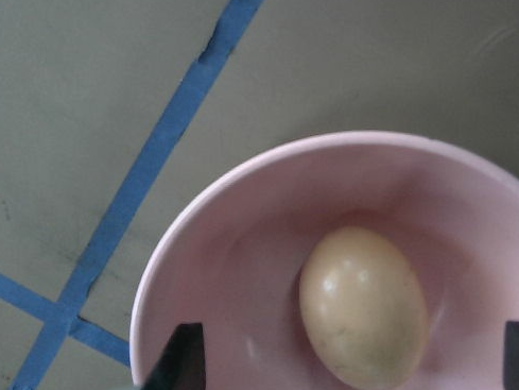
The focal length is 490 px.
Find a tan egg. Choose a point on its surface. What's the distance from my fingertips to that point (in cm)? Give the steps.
Where the fingertips would meet: at (350, 333), depth: about 16.0 cm
Tan egg: at (363, 303), depth: about 16.6 cm
Ahead = object depth - fingertip depth = 16.6 - 16.0 = 0.6 cm
Right of the fingertips: about 0.5 cm
Down from the fingertips: about -0.8 cm
Total distance = sqrt(ahead^2 + right^2 + down^2) = sqrt(0.6^2 + 0.5^2 + (-0.8)^2) = 1.1 cm
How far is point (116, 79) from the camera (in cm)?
18.1
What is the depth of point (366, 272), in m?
0.17
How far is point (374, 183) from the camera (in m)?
0.16
